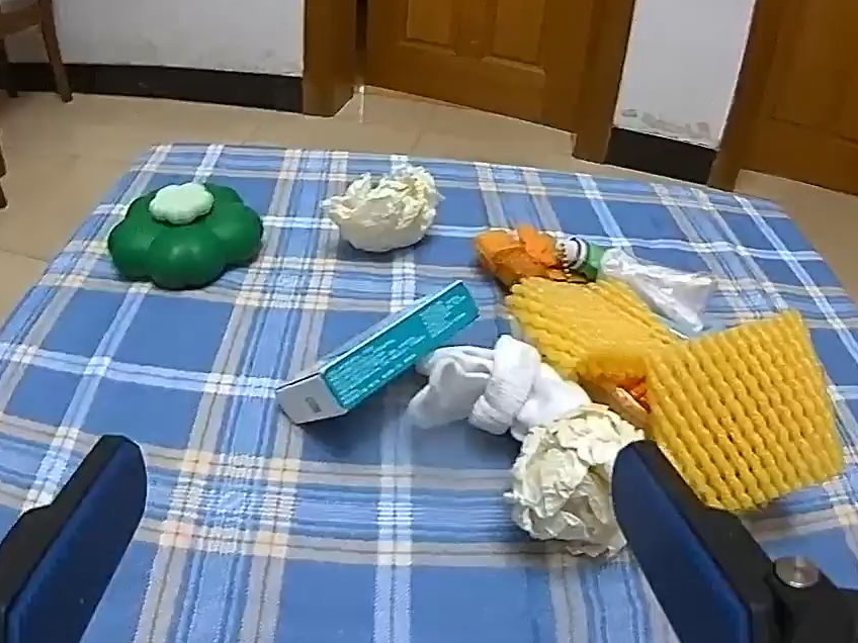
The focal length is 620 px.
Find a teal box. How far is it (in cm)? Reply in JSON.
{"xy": [375, 358], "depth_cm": 25.0}
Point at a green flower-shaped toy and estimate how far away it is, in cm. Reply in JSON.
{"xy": [150, 248], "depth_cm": 34.1}
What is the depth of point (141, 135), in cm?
187.8
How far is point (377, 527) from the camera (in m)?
0.232
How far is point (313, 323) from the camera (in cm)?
33.1
